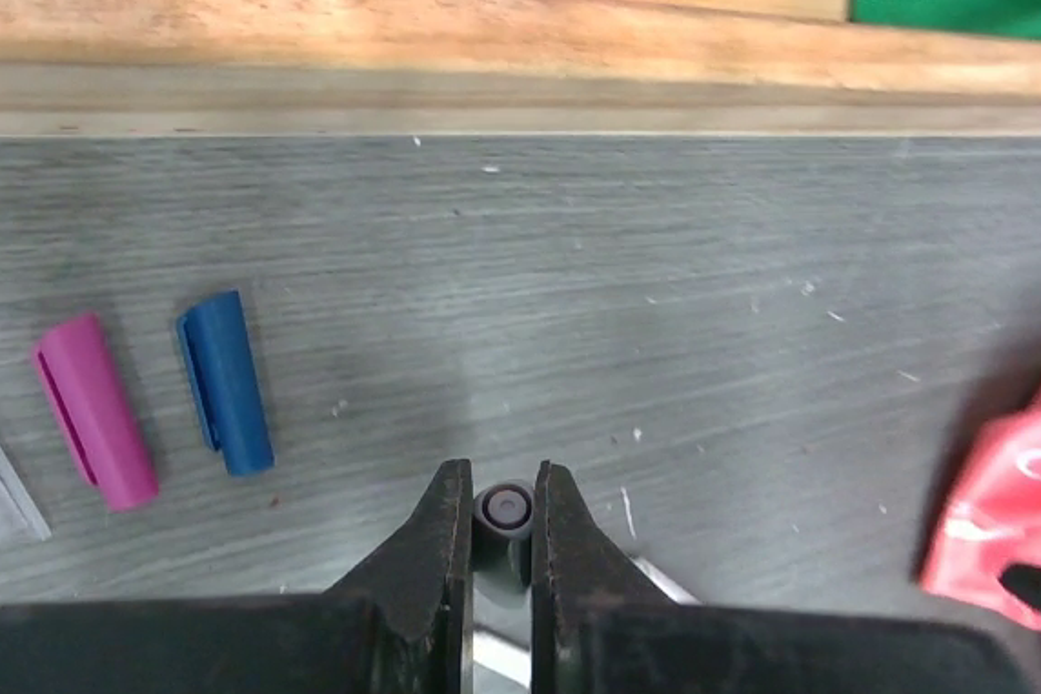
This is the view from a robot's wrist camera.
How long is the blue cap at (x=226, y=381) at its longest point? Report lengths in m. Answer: about 0.041 m
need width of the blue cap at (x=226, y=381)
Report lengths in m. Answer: about 0.015 m
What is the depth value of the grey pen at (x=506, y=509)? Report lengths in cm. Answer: about 12.6 cm
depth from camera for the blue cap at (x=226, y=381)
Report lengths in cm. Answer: about 16.0 cm
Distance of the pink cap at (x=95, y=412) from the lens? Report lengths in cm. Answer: about 14.9 cm
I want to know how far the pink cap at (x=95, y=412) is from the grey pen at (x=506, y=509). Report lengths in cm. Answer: about 9.1 cm
